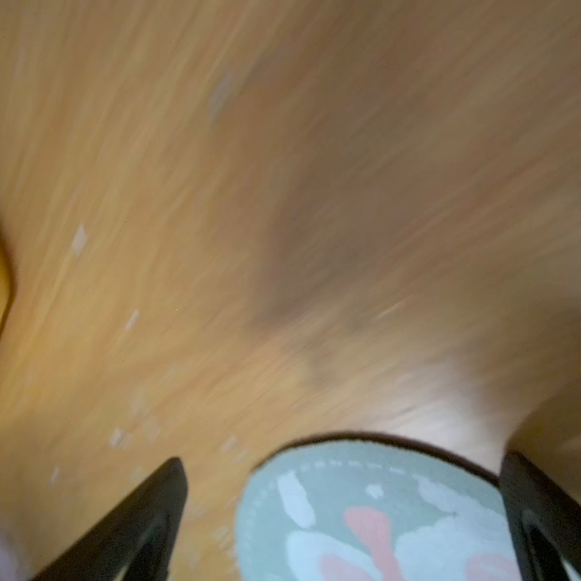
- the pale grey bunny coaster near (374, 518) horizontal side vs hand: Right.
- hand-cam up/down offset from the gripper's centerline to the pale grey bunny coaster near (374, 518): Down by 3.6 centimetres.
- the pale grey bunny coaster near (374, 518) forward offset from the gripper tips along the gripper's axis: 1.0 centimetres.
